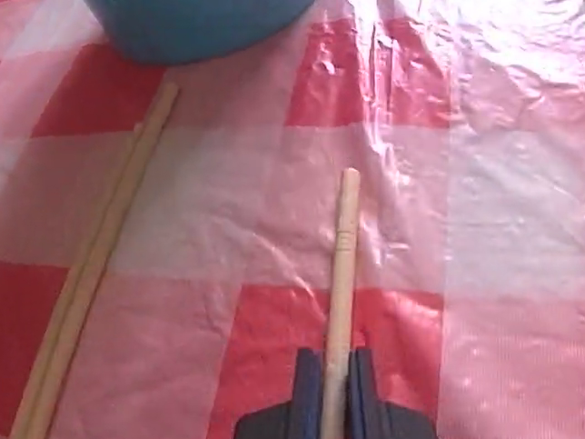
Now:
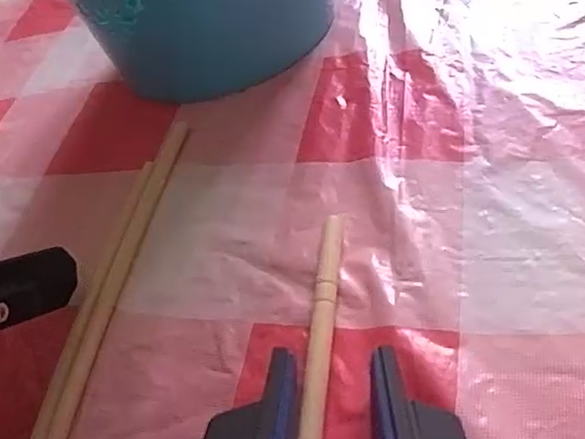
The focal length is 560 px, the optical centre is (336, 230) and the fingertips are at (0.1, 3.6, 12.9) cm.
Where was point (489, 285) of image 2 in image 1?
[473, 250]
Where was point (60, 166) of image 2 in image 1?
[46, 129]
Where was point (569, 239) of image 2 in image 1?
[551, 208]
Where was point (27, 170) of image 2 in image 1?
[13, 132]
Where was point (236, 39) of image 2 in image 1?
[226, 3]
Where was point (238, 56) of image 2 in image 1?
[227, 20]
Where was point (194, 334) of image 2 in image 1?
[183, 295]
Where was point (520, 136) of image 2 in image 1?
[505, 106]
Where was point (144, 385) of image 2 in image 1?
[133, 346]
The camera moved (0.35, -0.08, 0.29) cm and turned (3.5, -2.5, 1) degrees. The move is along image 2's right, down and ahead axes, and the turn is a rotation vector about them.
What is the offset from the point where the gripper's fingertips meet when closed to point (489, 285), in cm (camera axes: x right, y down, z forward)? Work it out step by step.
Same point in image 1: (473, 250)
Lens distortion: small
Without the rotation = (473, 250) rotated by (-3.5, 2.5, -1) degrees = (500, 282)
Disparity in x = 500 − 489 = 11 px
Pixels from centre = 500 − 336 = 164 px
Depth = (focal length × move right − pixels from centre × move ahead) ÷ disparity = (560 × 0.35 − 164 × 0.29) ÷ 11 = (196 − 47.56) ÷ 11 = 148.44 ÷ 11 = 13.5 cm
Right of the camera = (x − centre x) × depth ÷ focal length = (489 − 336) × 13.5 ÷ 560 = 3.7 cm
Down from the camera = (y − centre y) × depth ÷ focal length = (285 − 230) × 13.5 ÷ 560 = 1.3 cm
Offset = (right, down, depth) − fingertips = (3.7, 1.3, 13.5) − (0.1, 3.6, 12.9) = (3.6, -2.3, 0.6) cm
Would closing now pinch that exact spot? no
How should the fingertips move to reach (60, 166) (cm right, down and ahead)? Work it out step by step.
Same point in image 1: (46, 129)
Lens distortion: too large to triangulate
Depth by eye ≈ 20.7 cm
Right of the camera ≈ -11.2 cm
Down from the camera ≈ -2.6 cm
Offset = (right, down, depth) − fingertips = (-11.2, -2.6, 20.7) − (0.1, 3.6, 12.9) = (-11.3, -6.2, 7.8) cm
Would closing now pinch that exact spot? no
